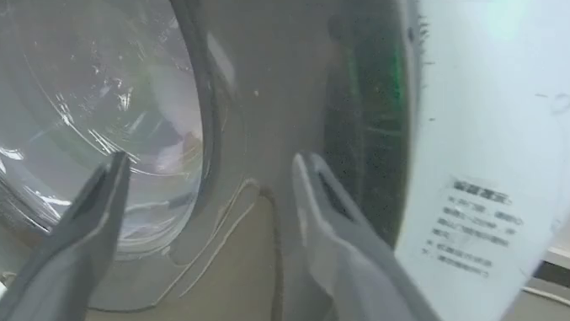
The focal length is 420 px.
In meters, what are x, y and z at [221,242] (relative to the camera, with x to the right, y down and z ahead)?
(-0.031, 0.041, 0.203)

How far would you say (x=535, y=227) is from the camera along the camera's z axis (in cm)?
18.6

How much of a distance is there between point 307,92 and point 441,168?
7.5cm

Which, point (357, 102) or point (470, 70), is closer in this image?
point (357, 102)

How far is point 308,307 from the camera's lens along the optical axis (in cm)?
19.2

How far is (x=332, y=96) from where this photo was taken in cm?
14.3

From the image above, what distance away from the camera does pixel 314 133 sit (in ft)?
0.497

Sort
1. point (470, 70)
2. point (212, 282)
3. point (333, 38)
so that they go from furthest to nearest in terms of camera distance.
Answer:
point (212, 282) > point (470, 70) > point (333, 38)

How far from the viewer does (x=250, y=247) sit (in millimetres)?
193

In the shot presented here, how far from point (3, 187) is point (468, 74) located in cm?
37.2

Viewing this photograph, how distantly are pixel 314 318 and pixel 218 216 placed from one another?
63 mm

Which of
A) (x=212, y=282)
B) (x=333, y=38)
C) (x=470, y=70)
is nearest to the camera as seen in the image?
(x=333, y=38)

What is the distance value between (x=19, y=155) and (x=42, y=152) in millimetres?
22

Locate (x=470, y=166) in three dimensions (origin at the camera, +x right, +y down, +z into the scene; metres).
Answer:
(0.073, 0.002, 0.182)

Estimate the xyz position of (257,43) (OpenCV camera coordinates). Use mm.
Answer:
(-10, -42, 146)

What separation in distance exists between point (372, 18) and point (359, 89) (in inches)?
0.88

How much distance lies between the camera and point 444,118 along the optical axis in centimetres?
17.7

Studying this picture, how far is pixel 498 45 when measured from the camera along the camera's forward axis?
0.158 meters

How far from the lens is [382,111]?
0.142 meters

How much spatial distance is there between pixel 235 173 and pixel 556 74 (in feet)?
0.396

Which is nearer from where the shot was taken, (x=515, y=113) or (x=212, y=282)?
(x=515, y=113)

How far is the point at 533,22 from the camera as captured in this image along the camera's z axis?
15.1 cm
